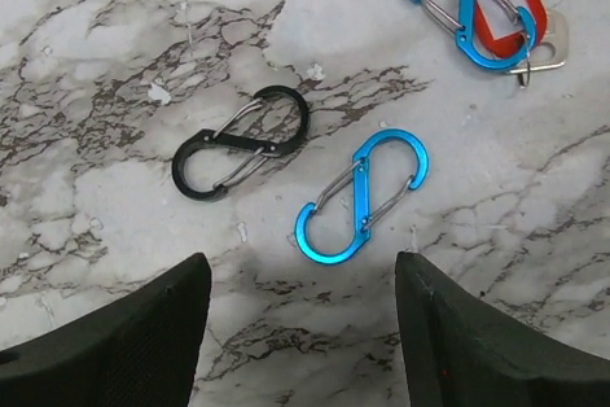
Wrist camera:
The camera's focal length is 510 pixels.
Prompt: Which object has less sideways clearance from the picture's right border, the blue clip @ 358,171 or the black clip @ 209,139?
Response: the blue clip

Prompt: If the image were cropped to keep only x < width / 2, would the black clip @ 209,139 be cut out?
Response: no

